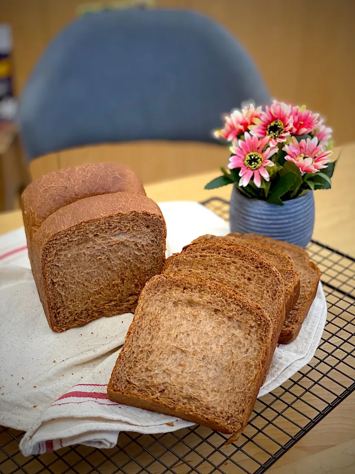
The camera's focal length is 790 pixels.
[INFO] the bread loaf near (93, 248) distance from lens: 0.772 meters.
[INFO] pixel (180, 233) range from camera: 0.903 meters.
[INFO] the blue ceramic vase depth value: 0.857 meters.
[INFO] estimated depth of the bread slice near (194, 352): 0.697 meters.
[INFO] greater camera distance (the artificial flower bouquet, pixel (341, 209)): Pixel (341, 209).
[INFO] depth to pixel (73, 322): 0.798 meters.
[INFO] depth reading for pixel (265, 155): 0.814 meters.
